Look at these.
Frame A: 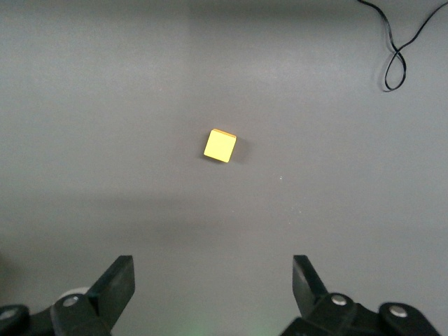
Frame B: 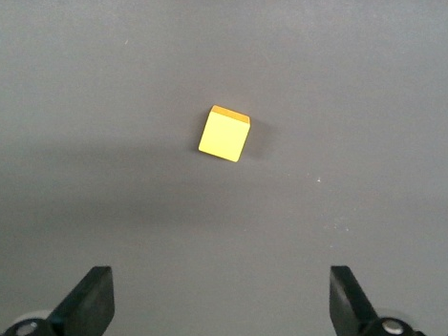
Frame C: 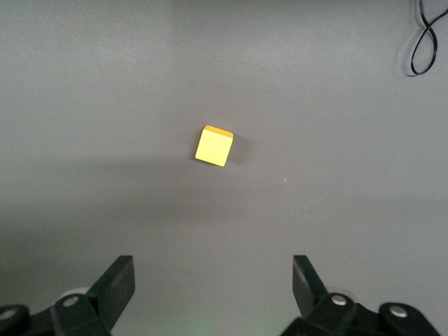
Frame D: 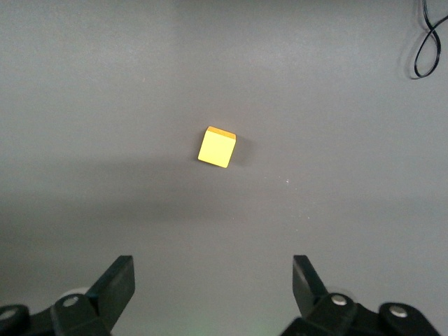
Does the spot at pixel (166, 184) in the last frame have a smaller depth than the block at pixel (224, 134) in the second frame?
no
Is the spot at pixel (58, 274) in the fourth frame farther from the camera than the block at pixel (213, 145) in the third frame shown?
yes
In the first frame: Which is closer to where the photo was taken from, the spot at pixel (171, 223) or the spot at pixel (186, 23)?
the spot at pixel (186, 23)
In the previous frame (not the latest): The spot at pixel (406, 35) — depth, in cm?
43.5 centimetres
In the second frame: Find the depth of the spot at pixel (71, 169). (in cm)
51.8 centimetres
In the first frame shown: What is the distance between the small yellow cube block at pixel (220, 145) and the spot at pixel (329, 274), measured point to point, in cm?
39.6 centimetres
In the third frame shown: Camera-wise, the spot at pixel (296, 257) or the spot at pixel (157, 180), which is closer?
the spot at pixel (296, 257)
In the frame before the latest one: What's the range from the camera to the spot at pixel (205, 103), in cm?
47.0 centimetres
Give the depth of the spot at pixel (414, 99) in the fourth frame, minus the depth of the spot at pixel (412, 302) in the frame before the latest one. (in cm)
-12.6 centimetres
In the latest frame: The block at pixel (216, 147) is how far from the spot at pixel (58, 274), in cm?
45.2 centimetres
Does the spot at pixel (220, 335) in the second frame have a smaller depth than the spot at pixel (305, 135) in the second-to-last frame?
no
